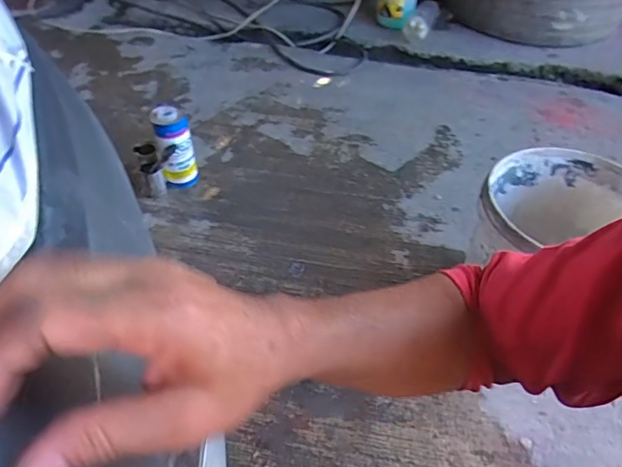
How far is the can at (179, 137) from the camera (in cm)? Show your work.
Endpoints: (165, 104), (186, 187)
Real size ≈ 21.6 cm
Size in pixels = √((186 − 165)² + (187 − 104)²) = 86 px
Focal length ≈ 470 px
Distance from the camera = focal length × real size / size in pixels = 470 × 21.6 / 86 = 118.0 cm
